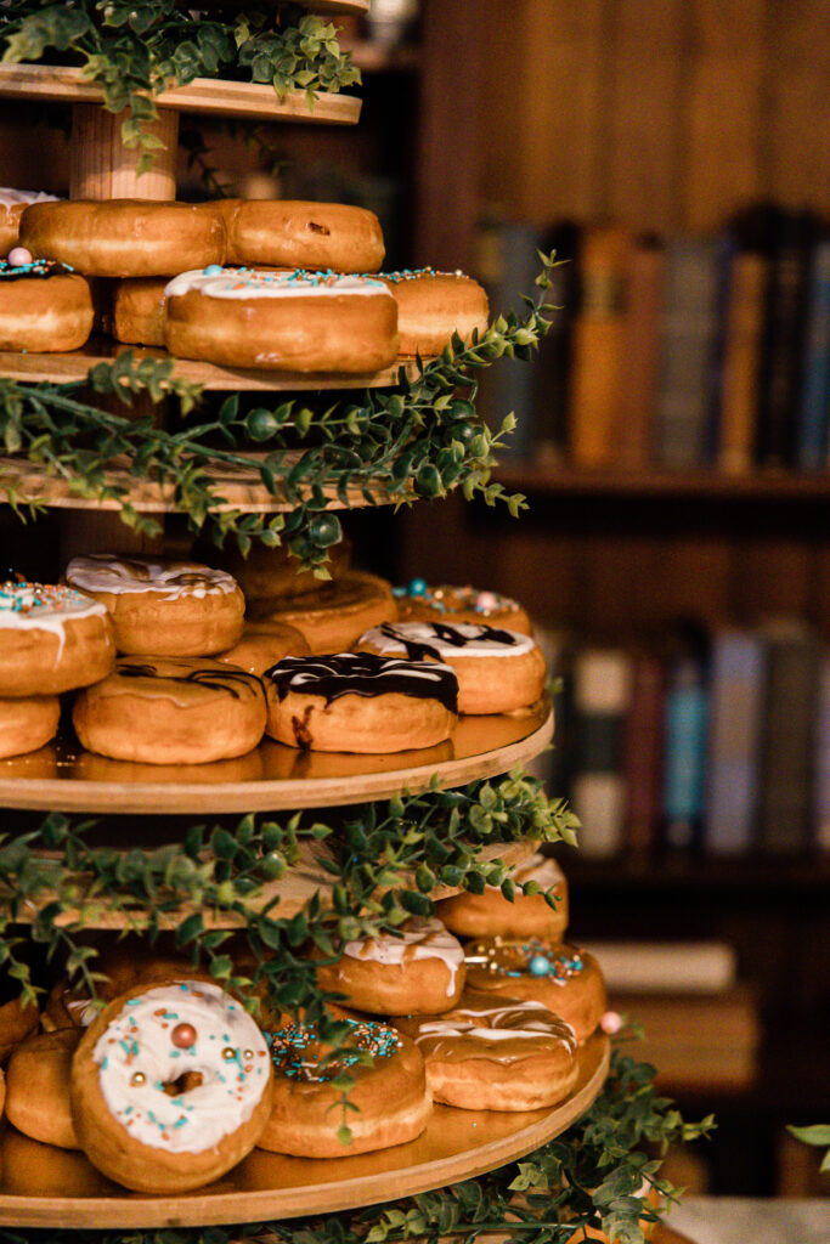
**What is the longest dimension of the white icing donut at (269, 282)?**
Best guess, 90mm.

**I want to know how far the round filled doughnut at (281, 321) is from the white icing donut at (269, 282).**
Straight line: 22mm.

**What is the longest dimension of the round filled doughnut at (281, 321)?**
It's 95mm long.

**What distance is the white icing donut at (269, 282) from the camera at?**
Estimated at 902mm.

